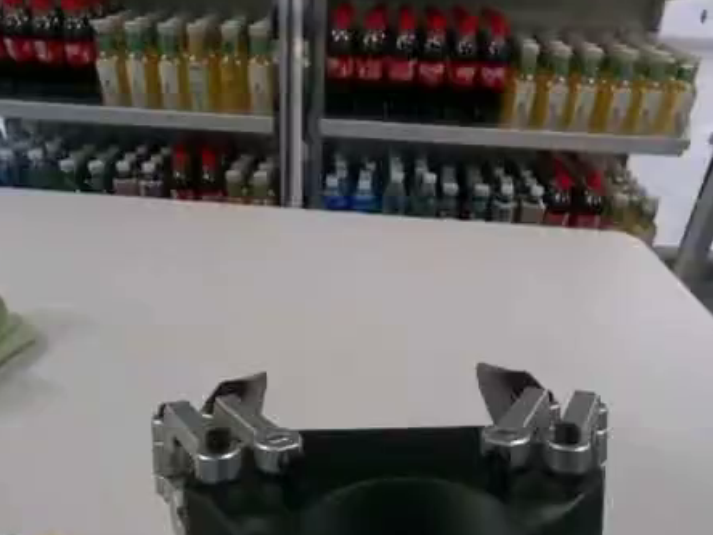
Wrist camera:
Not the pixel distance, the real one: how far is the spot at (296, 159) from the spot at (548, 230), in centimeters? Round it.
Answer: 74 cm
Is the spot at (667, 111) nearer the camera than the spot at (85, 522) is? Reply YES or NO.
Answer: NO
depth of the spot at (548, 230)
Give it in centimeters. Round it.
Answer: 62 cm
